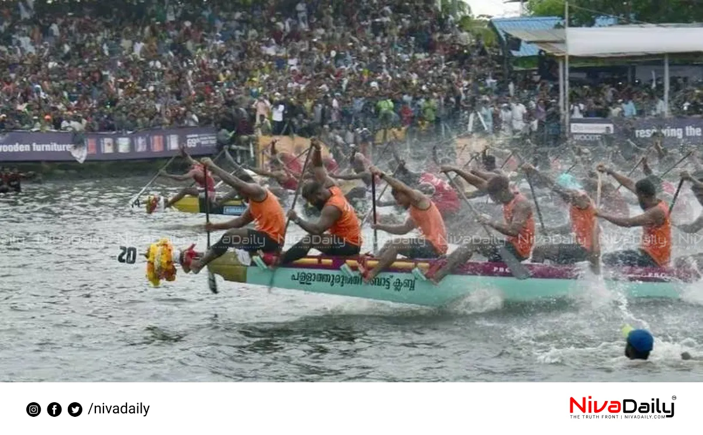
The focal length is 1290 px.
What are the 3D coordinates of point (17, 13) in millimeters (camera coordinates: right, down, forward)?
(-10168, -6220, 39250)

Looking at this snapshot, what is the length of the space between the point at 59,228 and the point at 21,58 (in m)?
13.6

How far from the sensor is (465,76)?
1572 inches

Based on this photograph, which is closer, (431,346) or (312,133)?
(431,346)

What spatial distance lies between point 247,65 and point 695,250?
2320cm

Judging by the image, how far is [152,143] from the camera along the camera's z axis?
34.3 metres

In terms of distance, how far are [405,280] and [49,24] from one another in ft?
86.3

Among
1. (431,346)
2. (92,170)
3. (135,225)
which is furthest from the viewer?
(92,170)

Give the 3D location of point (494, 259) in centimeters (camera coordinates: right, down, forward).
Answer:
(173, 50, 1562)

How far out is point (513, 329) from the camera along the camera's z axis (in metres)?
14.9

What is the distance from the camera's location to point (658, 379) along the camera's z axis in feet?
40.7

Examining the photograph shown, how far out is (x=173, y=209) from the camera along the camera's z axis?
25.3m

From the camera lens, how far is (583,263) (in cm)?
1546

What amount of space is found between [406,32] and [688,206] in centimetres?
2219

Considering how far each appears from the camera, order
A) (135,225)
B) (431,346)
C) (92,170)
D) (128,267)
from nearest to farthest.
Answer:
(431,346) < (128,267) < (135,225) < (92,170)

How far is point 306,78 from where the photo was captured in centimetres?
3816

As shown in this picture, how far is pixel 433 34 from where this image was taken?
41969 mm

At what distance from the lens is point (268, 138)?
34.0 meters

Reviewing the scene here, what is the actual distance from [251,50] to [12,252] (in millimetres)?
18388

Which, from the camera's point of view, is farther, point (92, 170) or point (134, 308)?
point (92, 170)

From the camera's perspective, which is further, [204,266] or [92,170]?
[92,170]

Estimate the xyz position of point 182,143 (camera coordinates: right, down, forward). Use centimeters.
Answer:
(-456, -199, 3472)

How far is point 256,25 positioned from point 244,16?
52cm
